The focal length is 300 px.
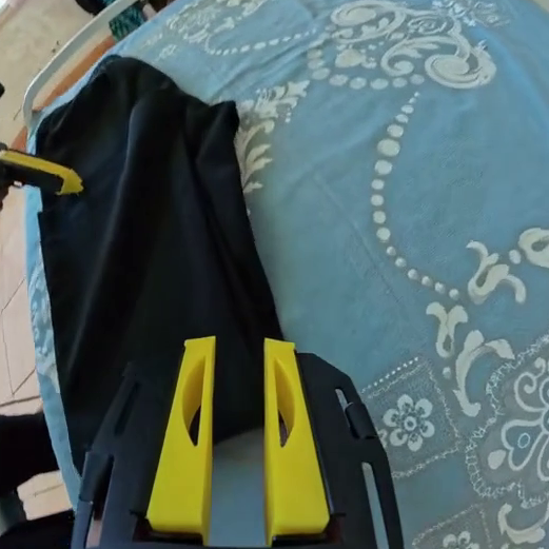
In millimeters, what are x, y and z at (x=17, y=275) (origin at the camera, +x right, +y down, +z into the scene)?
(-1226, -74, 1101)

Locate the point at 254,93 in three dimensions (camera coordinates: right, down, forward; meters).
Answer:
(-0.013, -0.164, 0.247)

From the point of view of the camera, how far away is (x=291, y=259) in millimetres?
185

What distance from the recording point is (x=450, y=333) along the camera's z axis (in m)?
0.141

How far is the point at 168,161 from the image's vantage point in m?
0.237

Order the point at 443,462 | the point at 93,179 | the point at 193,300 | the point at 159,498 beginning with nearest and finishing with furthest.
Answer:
the point at 159,498, the point at 443,462, the point at 193,300, the point at 93,179

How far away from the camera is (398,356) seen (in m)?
0.146

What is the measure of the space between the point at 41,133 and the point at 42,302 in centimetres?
24.6

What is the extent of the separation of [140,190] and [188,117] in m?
0.082

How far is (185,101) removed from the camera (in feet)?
0.847

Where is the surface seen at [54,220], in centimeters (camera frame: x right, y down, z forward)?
(-24.5, -7.6, 28.1)

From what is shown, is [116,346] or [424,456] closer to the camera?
[424,456]

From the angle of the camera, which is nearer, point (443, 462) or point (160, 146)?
point (443, 462)

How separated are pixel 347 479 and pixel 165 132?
28.1 cm

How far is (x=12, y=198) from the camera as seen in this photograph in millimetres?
1409

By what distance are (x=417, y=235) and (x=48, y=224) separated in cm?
35.7

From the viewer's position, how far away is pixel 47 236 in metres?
0.272

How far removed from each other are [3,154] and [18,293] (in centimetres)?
123.5

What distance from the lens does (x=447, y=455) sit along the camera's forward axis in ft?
0.391

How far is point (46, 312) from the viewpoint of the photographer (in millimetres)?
254

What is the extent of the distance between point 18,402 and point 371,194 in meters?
1.456

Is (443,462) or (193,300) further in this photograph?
(193,300)

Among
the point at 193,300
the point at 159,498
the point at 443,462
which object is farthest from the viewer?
the point at 193,300
